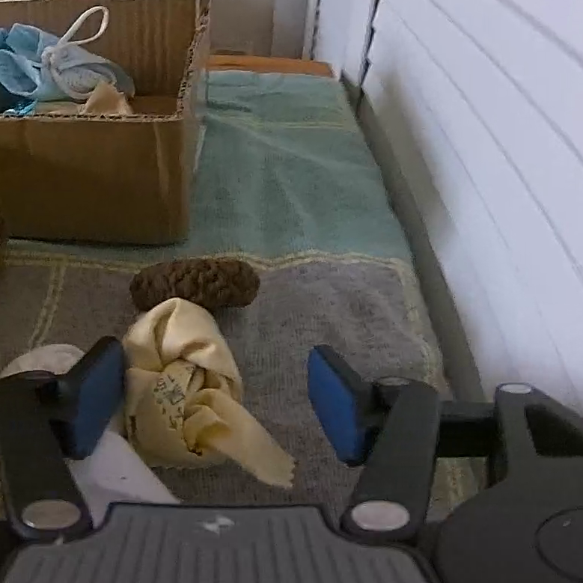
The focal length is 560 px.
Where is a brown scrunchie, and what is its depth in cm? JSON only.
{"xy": [213, 284], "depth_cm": 17.3}
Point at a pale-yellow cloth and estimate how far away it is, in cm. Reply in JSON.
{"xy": [184, 415], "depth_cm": 13.4}
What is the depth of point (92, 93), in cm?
26.1
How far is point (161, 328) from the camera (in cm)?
15.6
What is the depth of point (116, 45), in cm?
30.6
